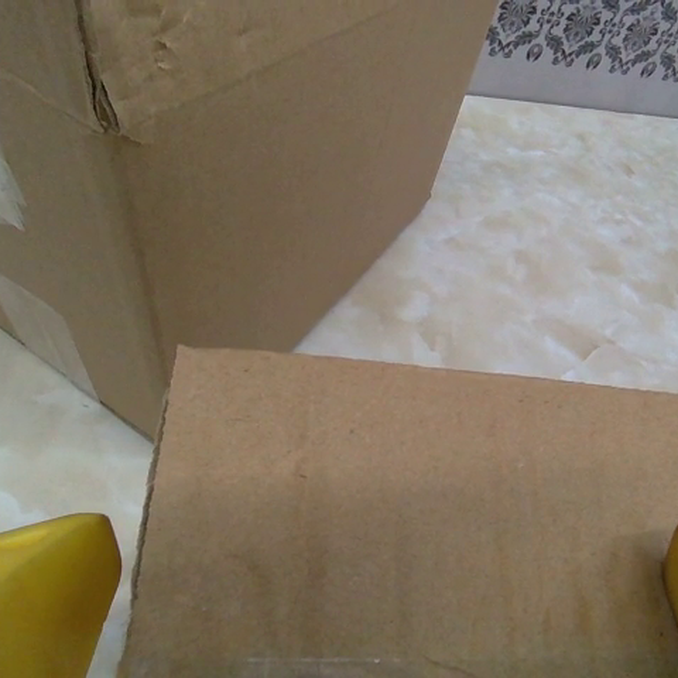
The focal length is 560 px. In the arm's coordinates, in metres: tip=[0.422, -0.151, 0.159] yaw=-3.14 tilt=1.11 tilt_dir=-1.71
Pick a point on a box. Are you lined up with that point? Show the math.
Box: at (355, 519)
Where the gripper would land if lowered vertically: (392, 546)
Gap right in the image ≈ -0.009 m
Gap up in the image ≈ 0.000 m
Image right, in the arm's axes = (cos(yaw), sin(yaw)) = (cos(-3.14), sin(-3.14)) = (-1.000, -0.002)
Image up, in the arm's axes = (-sin(yaw), cos(yaw)) = (0.002, -1.000)
Move = gap right * image right + gap up * image up = -0.009 * (-1.000, -0.002) + 0.000 * (0.002, -1.000) = (0.009, 0.000) m
New position = tip + move = (0.422, -0.151) + (0.009, 0.000) = (0.431, -0.151) m
Distance to move = sqrt(0.009^2 + 0.000^2) = 0.009 m
Lined up (within 0.02 m)? 0.009 < 0.02, so yes
